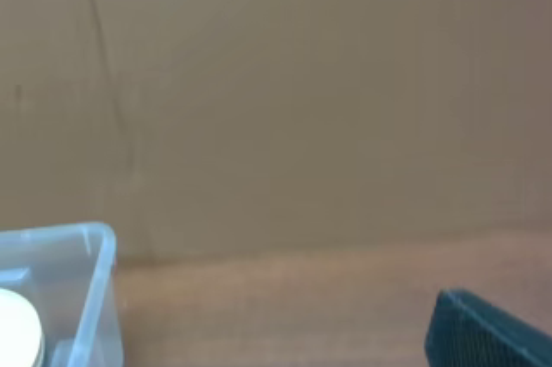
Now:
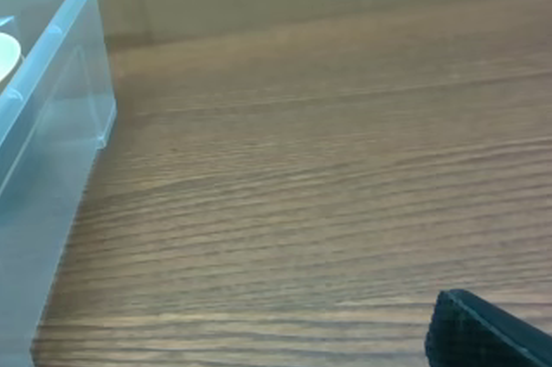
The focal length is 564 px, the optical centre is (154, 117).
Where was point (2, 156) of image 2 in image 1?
out of view
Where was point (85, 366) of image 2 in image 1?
out of view
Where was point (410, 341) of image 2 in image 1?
out of view
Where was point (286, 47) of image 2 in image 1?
[282, 284]
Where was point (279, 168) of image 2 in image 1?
out of view
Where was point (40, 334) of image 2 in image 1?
out of view
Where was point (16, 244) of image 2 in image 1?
out of view
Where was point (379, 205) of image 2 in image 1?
out of view
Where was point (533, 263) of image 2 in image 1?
out of view
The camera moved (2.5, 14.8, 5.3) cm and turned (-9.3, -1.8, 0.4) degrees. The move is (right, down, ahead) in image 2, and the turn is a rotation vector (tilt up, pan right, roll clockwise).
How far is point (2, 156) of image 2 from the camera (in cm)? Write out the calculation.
Match in image 1: out of view, so can't triangulate
Depth by eye ≈ 26.4 cm
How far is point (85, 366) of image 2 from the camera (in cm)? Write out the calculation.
Match in image 1: out of view, so can't triangulate
Depth by eye ≈ 29.7 cm
